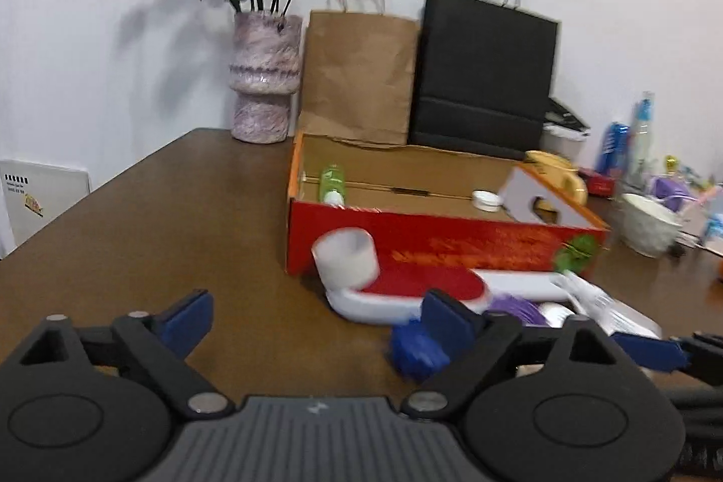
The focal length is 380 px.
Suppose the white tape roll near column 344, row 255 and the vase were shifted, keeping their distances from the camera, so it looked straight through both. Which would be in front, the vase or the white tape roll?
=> The white tape roll
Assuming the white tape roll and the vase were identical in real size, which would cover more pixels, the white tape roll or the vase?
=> The white tape roll
